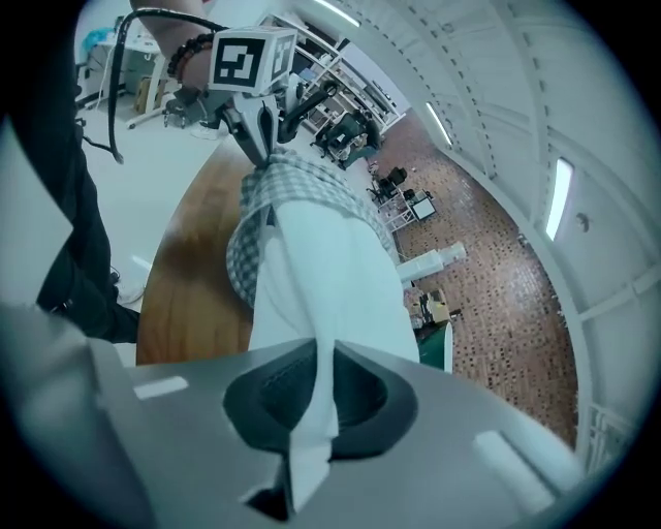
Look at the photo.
camera-to-surface at (x=321, y=134) distance - 2.85 m
distance from camera to the surface at (x=398, y=216) - 3.39 m
sensor-to-surface at (x=422, y=235) distance - 3.17 m
